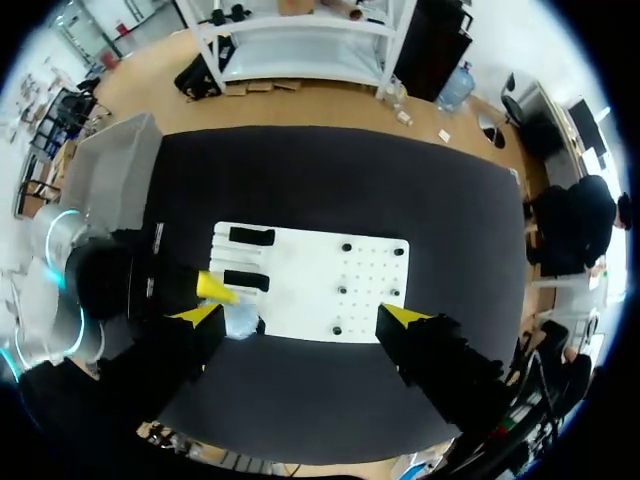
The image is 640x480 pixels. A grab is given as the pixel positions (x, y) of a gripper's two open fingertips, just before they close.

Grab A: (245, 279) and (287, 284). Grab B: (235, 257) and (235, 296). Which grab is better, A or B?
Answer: B

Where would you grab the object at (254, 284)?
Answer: [[248, 293], [252, 264]]

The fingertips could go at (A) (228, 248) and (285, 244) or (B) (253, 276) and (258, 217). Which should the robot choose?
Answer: A

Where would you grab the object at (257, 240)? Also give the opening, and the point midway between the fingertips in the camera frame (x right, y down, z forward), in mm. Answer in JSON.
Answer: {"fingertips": [[253, 252], [257, 224]], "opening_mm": 41, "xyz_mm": [-74, 8, 298]}

